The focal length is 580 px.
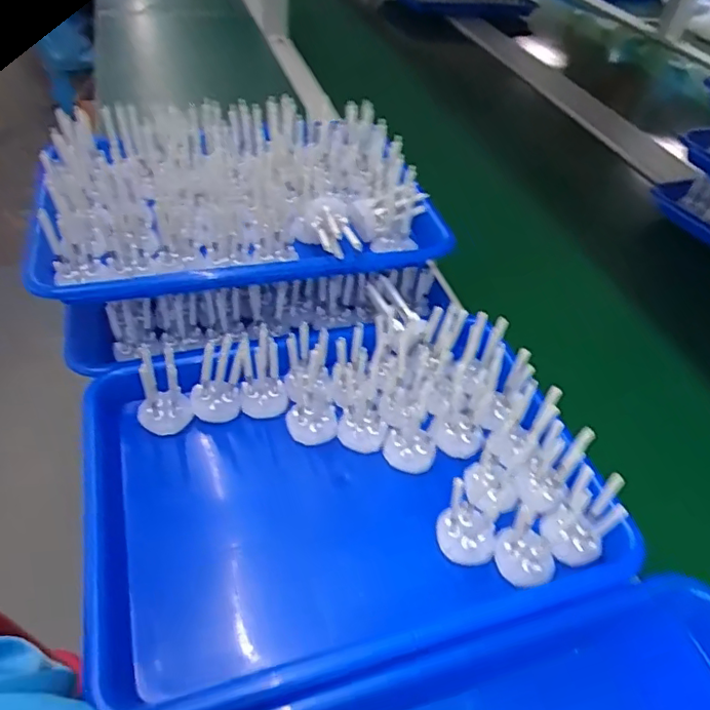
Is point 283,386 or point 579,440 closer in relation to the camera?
point 579,440

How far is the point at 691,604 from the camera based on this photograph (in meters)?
0.35

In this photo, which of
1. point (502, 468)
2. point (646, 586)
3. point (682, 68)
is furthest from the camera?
point (682, 68)

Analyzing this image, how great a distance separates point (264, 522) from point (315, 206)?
10.01 inches

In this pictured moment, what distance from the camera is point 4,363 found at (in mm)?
1650

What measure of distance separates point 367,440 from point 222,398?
11.3 centimetres

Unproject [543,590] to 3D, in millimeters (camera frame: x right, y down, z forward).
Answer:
(113, 141, 350)

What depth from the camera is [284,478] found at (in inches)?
16.52

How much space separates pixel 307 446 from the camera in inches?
16.91

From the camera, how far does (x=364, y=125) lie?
0.55 metres

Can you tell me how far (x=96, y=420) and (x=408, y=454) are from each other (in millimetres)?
227

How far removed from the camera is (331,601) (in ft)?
1.17

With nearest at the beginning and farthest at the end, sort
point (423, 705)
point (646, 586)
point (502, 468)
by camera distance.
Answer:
point (423, 705), point (646, 586), point (502, 468)

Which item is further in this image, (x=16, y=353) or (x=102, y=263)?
(x=16, y=353)

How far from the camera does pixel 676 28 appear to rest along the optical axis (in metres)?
1.26

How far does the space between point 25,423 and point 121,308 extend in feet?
4.97

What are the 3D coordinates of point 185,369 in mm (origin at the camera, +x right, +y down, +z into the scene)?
(-129, 11, 444)

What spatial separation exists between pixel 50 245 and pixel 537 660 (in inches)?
16.43

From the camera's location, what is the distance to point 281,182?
52.4 cm

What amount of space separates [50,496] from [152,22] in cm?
138.4

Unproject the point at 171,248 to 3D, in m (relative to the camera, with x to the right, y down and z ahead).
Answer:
(-0.144, -0.084, 0.460)

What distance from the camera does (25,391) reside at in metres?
1.69

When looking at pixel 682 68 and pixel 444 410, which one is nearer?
pixel 444 410
